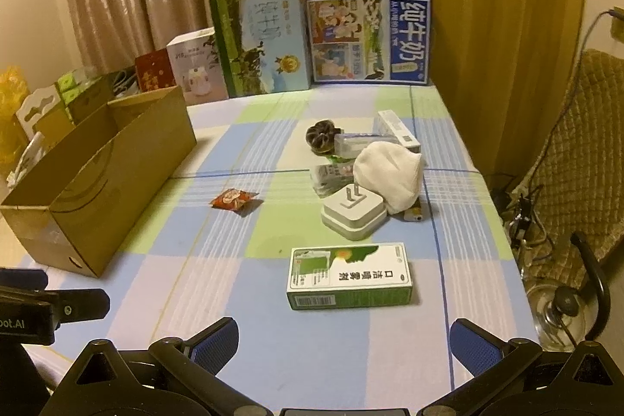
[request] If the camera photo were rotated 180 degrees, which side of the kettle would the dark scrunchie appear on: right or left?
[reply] right
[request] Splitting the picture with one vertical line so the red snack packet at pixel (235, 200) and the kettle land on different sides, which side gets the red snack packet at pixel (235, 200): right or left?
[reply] left
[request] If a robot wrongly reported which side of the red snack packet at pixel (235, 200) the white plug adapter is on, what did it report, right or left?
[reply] left
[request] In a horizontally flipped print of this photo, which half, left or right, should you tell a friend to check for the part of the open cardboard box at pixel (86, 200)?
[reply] right
